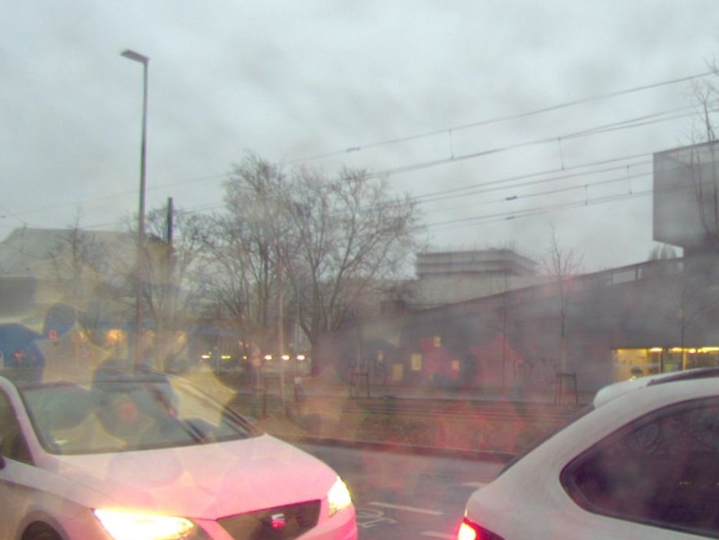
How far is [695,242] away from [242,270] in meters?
38.3

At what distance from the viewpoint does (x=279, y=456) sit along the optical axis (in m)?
5.03

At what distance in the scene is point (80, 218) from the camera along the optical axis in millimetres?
26017

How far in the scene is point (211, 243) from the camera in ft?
265

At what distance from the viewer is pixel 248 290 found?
6919 cm

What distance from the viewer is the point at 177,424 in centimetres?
648

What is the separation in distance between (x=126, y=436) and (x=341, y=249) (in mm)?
68929

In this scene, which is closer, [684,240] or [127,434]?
[127,434]

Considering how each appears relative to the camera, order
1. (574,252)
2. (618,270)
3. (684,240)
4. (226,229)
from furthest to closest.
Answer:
(226,229) > (618,270) > (684,240) > (574,252)

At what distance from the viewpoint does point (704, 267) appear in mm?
40741

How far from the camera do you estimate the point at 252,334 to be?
62592 millimetres

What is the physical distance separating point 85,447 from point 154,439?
3.26 ft

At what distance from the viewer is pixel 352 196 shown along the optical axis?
80.6m

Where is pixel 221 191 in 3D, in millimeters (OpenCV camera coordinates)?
(-12743, -7140, 81059)

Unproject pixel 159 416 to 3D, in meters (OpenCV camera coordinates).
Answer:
(-1.51, 1.11, 6.44)

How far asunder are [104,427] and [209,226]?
60.9 metres

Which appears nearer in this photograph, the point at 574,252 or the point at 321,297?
the point at 574,252

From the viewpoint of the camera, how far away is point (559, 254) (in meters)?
25.6

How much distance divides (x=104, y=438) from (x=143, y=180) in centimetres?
1548

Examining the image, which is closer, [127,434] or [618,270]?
[127,434]

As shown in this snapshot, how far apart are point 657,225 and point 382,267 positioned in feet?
126

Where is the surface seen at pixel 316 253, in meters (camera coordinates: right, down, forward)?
(-3.59, -1.31, 73.07)

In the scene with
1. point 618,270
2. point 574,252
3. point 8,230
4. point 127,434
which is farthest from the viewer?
point 618,270
